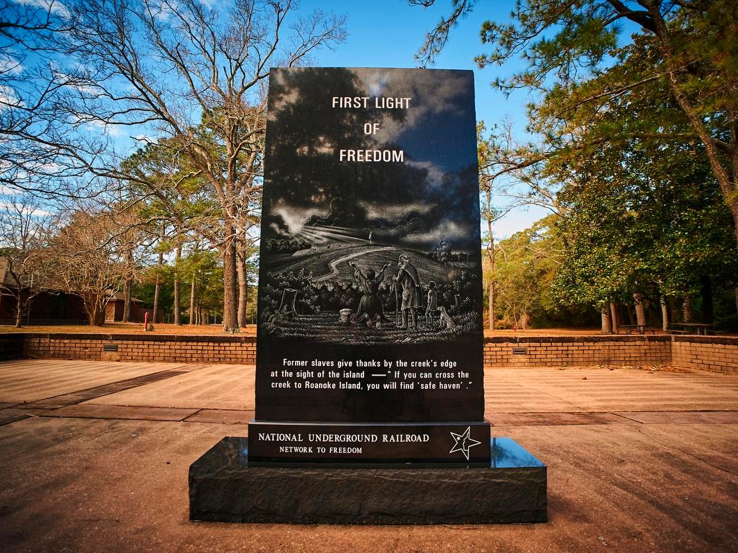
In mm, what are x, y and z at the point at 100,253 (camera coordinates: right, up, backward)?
(-10397, 878, -14450)

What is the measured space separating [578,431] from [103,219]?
18253mm

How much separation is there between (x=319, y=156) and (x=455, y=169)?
1.04 metres

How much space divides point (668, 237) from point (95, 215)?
22.6 metres

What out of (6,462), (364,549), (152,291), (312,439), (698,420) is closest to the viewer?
(364,549)

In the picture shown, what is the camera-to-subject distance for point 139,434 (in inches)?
158

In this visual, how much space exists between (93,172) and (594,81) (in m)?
14.8

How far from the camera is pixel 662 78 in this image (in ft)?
23.3

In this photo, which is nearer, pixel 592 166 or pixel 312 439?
pixel 312 439

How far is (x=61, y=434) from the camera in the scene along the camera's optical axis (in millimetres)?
3995

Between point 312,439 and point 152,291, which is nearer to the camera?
point 312,439

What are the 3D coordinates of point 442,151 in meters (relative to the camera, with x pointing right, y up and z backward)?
(0.56, 0.96, -2.87)

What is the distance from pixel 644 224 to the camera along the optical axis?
13.7 m

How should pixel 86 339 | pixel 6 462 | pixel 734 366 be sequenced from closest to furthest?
1. pixel 6 462
2. pixel 734 366
3. pixel 86 339

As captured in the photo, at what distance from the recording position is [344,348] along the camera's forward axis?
2.71 m

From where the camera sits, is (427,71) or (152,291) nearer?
(427,71)

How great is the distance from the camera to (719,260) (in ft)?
40.7

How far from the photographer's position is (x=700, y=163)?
13022mm

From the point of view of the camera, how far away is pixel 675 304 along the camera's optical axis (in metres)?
25.2

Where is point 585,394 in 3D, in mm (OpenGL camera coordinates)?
(3638, -1984, -6293)

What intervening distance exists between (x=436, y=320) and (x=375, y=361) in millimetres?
532

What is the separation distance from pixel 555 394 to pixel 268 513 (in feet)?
17.9

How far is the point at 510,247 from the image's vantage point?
33676 mm
